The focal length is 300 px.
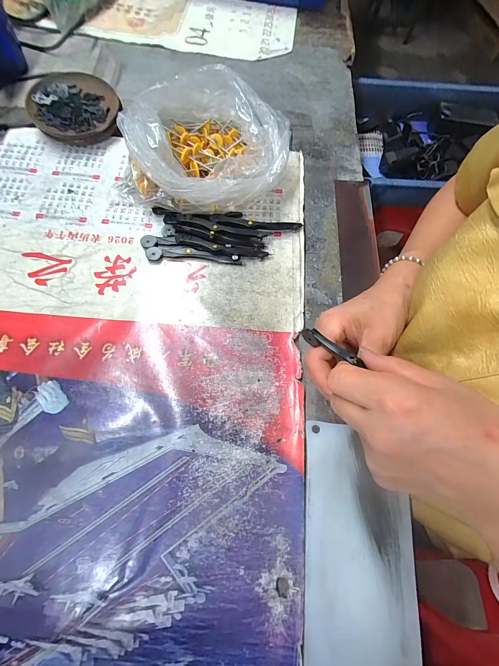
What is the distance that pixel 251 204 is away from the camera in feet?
1.31

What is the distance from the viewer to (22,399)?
0.988 ft

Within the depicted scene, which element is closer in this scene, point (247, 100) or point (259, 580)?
point (259, 580)

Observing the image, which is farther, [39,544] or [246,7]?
[246,7]

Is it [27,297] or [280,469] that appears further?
[27,297]

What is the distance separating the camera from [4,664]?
23.2cm

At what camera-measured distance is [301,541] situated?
26.6cm

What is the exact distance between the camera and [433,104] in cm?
66.0

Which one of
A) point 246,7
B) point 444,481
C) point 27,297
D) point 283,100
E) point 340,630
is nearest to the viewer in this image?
point 444,481

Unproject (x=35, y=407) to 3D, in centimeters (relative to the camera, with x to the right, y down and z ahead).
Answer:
(-21.1, 7.3, 29.9)

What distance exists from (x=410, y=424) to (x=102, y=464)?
0.879 feet

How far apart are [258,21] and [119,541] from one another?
795 millimetres

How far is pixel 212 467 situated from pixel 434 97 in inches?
33.95

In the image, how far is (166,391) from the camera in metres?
0.31

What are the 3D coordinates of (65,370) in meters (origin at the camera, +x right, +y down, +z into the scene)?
(-0.192, 0.039, 0.314)

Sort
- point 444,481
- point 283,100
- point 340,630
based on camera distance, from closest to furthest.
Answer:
point 444,481
point 340,630
point 283,100

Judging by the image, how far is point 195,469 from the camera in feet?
0.94

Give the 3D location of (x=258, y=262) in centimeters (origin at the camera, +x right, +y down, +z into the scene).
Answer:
(1.1, -8.6, 36.7)

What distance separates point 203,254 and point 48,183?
0.23 metres

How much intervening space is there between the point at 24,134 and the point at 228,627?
61.2cm

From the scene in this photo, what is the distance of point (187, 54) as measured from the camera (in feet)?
1.64

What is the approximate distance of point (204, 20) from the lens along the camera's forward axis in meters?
0.53

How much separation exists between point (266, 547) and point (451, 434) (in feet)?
0.64
